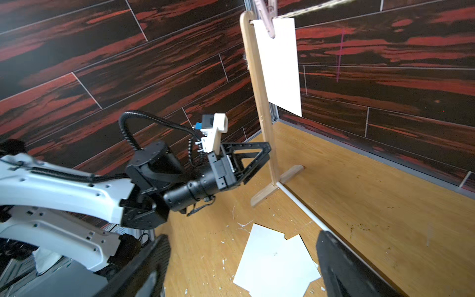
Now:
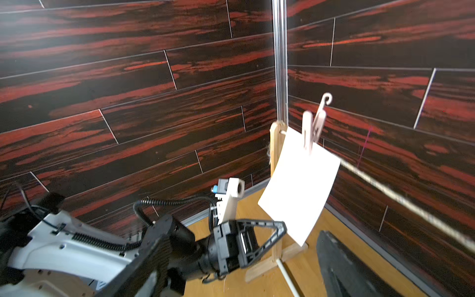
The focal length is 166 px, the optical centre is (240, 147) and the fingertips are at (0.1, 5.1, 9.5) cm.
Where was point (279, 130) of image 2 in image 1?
[248, 20]
